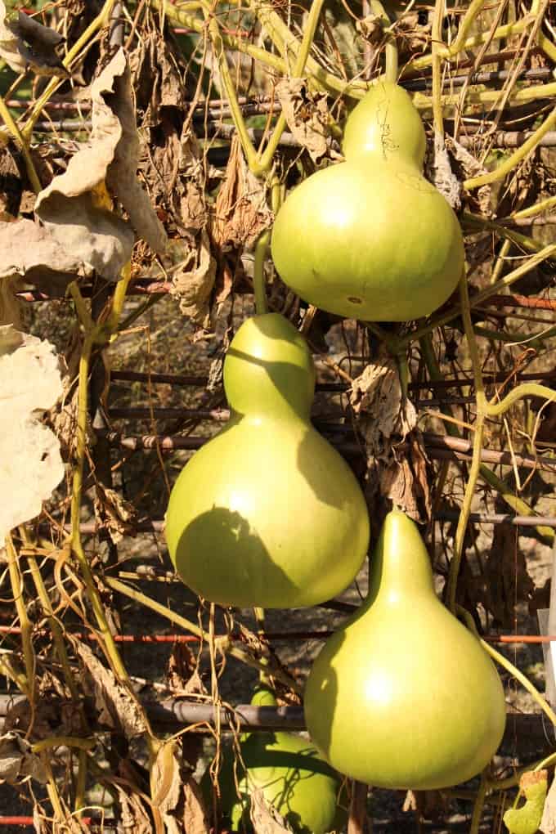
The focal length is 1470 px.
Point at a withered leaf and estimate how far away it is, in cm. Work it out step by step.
Location: (97, 169)
Edge pixels: (96, 269), (116, 52)
Apparent size = √((116 − 96)² + (269 − 52)²) = 218 px
Actual size ≈ 18.3 cm
Depth = focal length × actual size / apparent size = 1470 × 18.3 / 218 = 123.4 cm
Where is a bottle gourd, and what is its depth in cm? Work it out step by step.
Location: (268, 488)
Edge pixels: (266, 606), (271, 313)
Apparent size = √((271 − 266)² + (606 − 313)²) = 293 px
Actual size ≈ 27.5 cm
Depth = focal length × actual size / apparent size = 1470 × 27.5 / 293 = 138.0 cm
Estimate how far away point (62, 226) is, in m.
1.228
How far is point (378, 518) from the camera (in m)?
1.475
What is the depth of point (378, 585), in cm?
143.3
